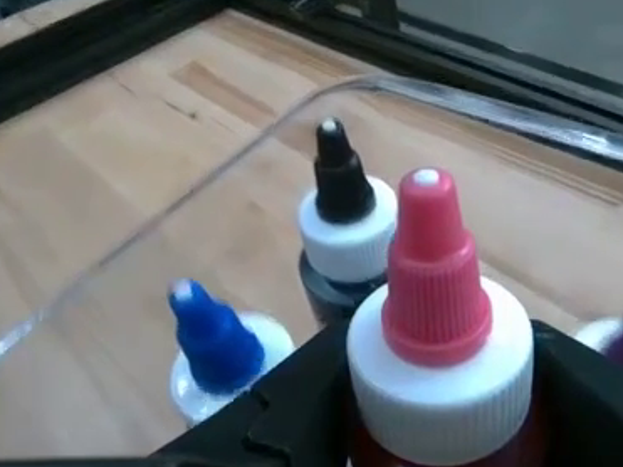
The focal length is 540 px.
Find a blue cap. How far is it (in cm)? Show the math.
Position in the image: (219, 345)
Edge pixels: (185, 357), (234, 314)
Size in pixels = sqrt((234 - 185)^2 + (357 - 314)^2) = 65 px
Actual size: about 1.2 cm
Depth = focal length * actual size / size in pixels = 540 * 1.2 / 65 = 10.0 cm
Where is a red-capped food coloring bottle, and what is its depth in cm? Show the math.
Position in the image: (450, 430)
Edge pixels: (350, 362), (533, 356)
Size in pixels = sqrt((533 - 350)^2 + (362 - 356)^2) = 183 px
Actual size: about 2.5 cm
Depth = focal length * actual size / size in pixels = 540 * 2.5 / 183 = 7.4 cm
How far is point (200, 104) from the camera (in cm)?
36.6
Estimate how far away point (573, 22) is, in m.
2.10
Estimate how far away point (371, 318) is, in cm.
8.1
